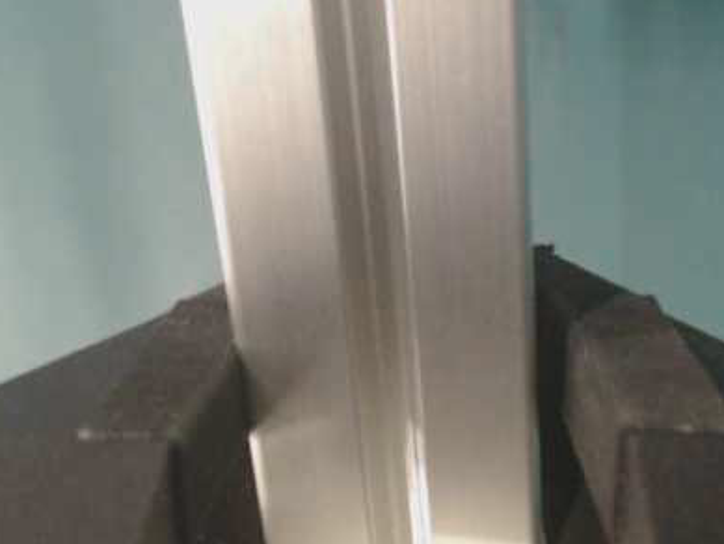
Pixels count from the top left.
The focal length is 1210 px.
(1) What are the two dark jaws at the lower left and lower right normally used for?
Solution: Grasping and holding objects
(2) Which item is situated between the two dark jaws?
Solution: A silver metal bar with a lengthwise groove
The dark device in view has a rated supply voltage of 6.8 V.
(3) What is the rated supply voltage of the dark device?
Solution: 6.8 V
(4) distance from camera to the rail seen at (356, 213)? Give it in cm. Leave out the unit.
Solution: 11.9
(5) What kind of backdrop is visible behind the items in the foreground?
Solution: A plain blue-green backdrop
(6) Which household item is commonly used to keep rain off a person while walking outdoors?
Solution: An umbrella
